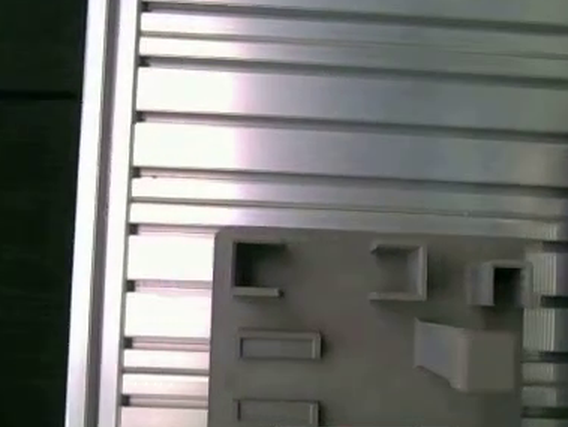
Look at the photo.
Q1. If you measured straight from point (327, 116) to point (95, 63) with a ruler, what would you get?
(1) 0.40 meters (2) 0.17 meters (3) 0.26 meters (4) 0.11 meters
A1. (2)

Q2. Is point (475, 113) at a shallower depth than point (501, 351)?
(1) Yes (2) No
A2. (2)

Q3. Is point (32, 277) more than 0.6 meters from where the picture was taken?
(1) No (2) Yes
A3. (2)

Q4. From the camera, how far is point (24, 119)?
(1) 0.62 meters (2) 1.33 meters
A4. (2)

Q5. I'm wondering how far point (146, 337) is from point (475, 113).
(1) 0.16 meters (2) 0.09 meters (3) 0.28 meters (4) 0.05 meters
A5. (3)

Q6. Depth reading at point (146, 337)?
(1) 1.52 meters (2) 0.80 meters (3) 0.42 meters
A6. (3)

